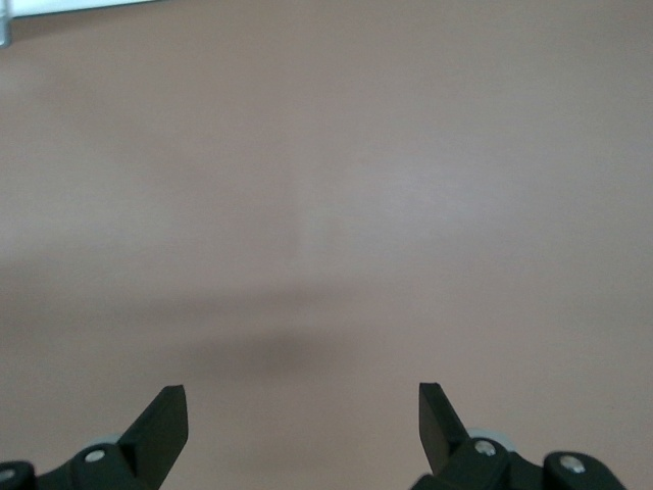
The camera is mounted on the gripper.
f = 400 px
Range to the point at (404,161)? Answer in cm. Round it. 53 centimeters.
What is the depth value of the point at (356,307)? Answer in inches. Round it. 21 inches.
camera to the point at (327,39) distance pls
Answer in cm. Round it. 54 centimeters.
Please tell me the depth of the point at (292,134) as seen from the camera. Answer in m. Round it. 0.55 meters.
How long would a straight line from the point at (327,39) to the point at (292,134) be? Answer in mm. 138 millimeters.
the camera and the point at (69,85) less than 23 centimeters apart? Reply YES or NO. NO.
